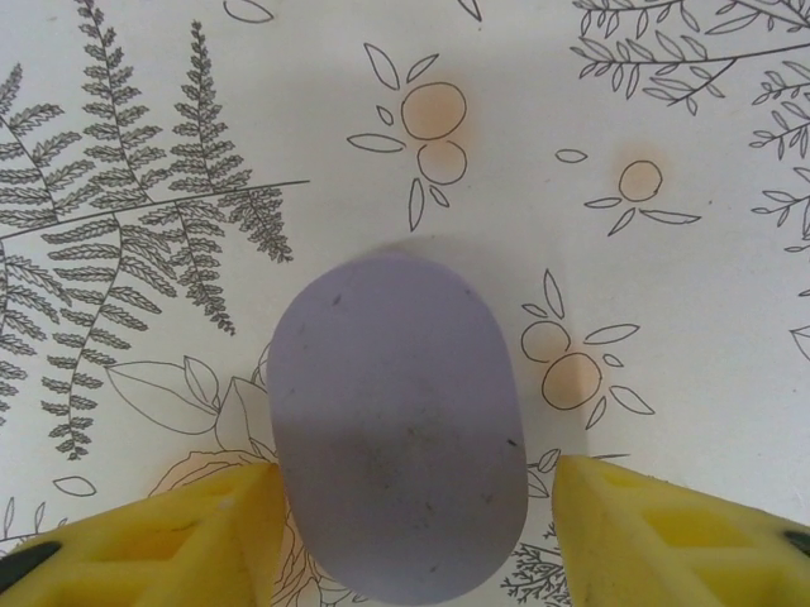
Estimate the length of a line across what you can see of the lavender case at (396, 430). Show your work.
Actual size: about 3.9 cm
Edge pixels: (278, 454), (518, 406)
Size in the image = sqrt((518 - 278)^2 + (454 - 406)^2) = 245 px
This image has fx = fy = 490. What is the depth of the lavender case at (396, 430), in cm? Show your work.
Depth = focal length * actual size / size in the image = 490 * 3.9 / 245 = 7.8 cm
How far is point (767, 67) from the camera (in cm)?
9.4
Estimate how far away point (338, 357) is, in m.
0.076
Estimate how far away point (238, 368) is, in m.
0.104
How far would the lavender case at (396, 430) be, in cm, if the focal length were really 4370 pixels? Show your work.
Depth = focal length * actual size / size in the image = 4370 * 3.9 / 245 = 69.6 cm
